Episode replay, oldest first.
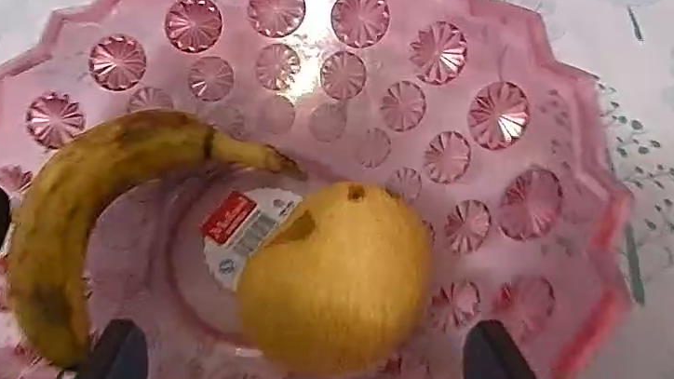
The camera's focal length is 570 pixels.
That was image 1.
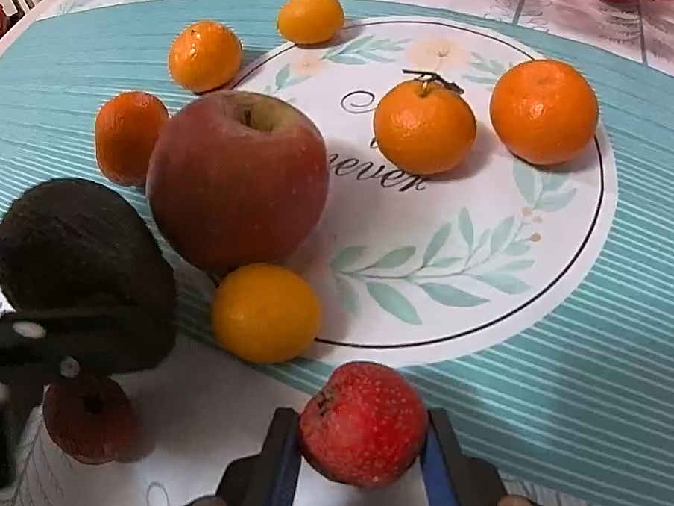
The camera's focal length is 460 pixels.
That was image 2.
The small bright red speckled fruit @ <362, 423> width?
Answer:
1.1 inches
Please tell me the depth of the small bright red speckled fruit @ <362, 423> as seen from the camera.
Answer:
4.0 inches
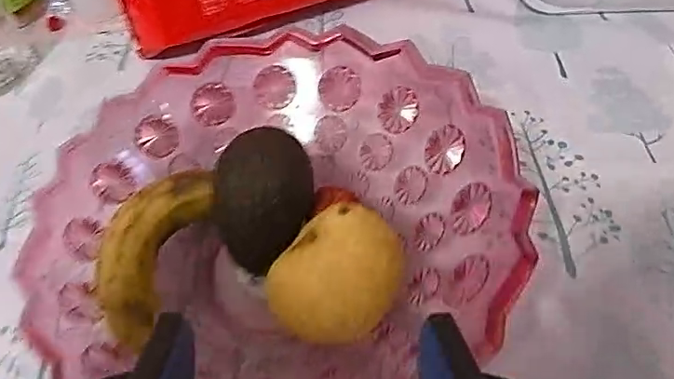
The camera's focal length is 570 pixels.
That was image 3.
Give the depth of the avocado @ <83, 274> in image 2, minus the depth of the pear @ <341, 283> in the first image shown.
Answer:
-2.5 inches
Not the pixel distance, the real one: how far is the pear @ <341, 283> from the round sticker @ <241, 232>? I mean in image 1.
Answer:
3.6 inches
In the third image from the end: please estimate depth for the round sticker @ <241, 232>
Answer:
10.2 inches
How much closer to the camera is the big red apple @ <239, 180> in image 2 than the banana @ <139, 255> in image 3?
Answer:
6.4 inches
